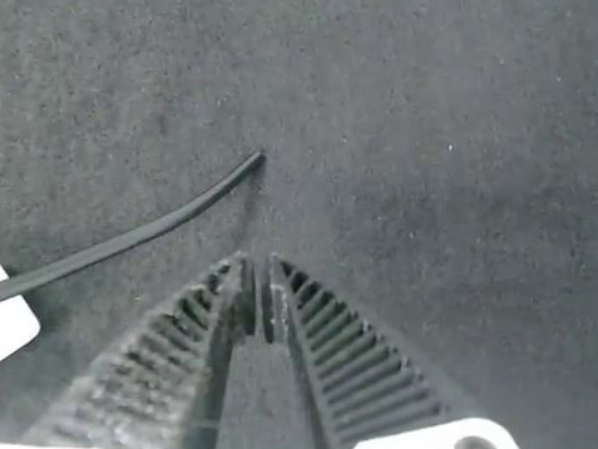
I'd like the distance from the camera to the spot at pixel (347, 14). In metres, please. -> 0.194 m
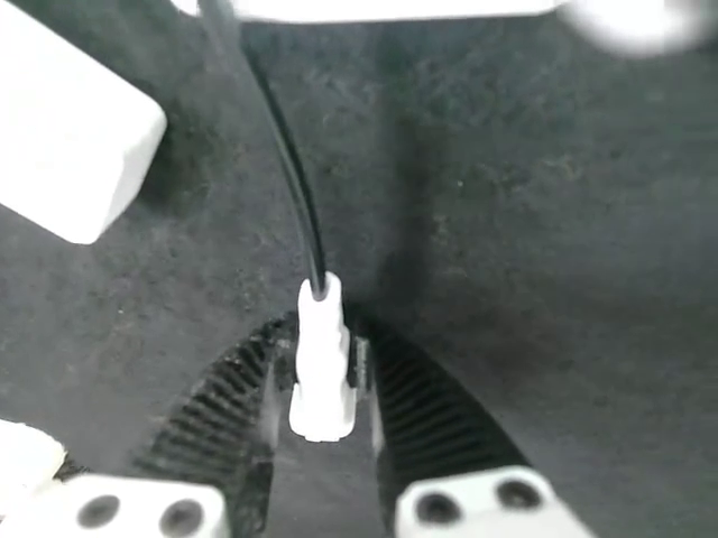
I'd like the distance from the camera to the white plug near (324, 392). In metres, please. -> 0.117 m
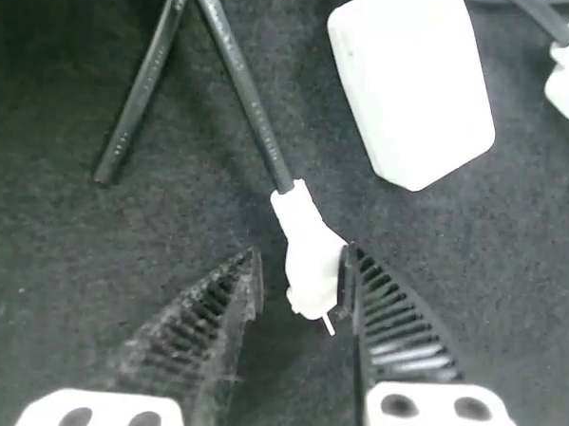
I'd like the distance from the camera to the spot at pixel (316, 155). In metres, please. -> 0.125 m
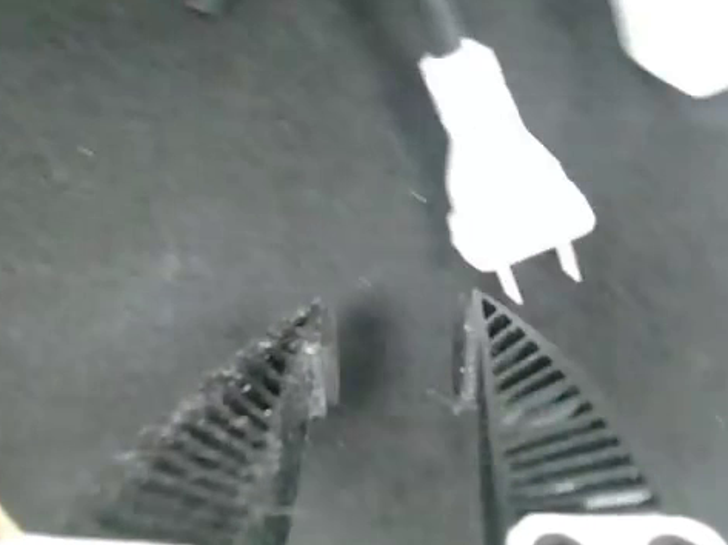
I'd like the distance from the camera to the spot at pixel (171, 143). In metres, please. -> 0.129 m
